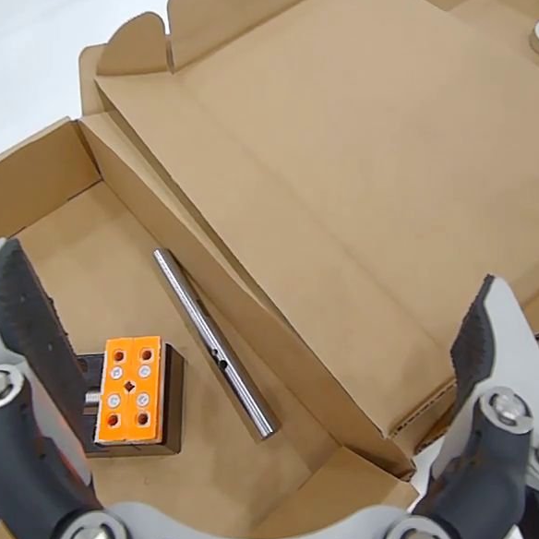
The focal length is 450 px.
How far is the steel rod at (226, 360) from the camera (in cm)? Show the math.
Actual size ~ 15.3 cm
Edges: (157, 248), (273, 436)
Size in the image = sqrt((273 - 157)**2 + (436 - 248)**2) = 221 px
Distance = focal length * actual size / size in the image = 450 * 15.3 / 221 = 31.2 cm
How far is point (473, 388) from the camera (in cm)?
9.1
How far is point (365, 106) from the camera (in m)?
0.318
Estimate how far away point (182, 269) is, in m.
0.328
